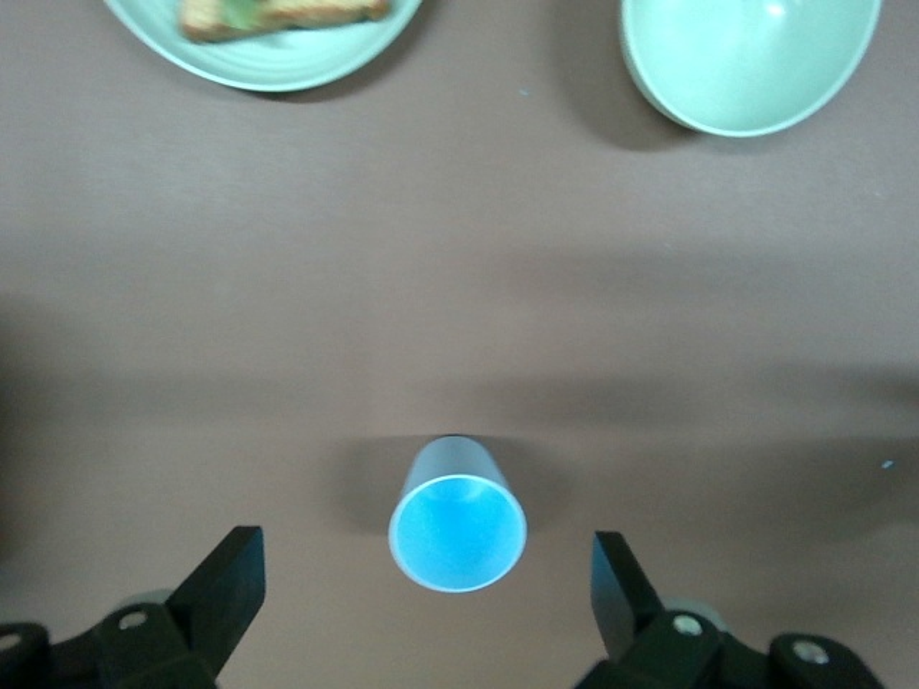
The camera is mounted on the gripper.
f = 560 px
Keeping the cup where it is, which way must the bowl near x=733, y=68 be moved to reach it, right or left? left
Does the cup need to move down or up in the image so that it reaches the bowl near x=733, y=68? up
